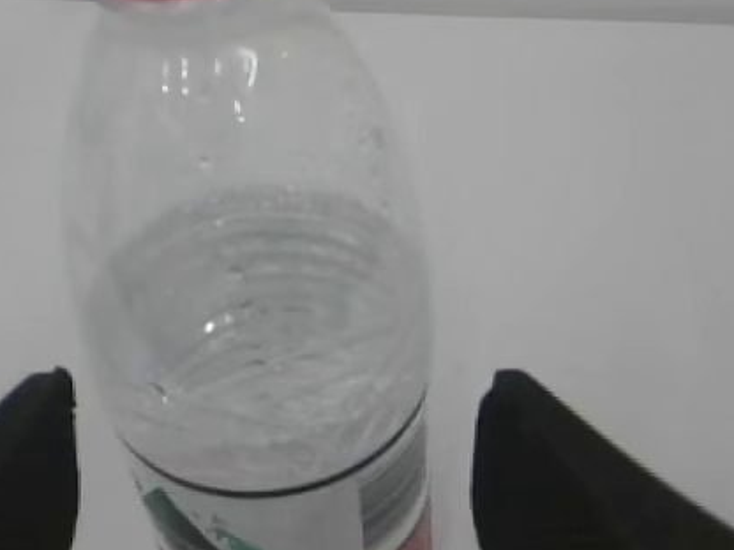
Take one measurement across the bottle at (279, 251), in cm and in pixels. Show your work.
True size ≈ 15.2 cm
Edge pixels: (69, 265), (419, 243)
Size in pixels = √((419 − 69)² + (265 − 243)²) = 351 px
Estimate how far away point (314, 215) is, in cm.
38.9
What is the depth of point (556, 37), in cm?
48.3
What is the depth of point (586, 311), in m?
0.327
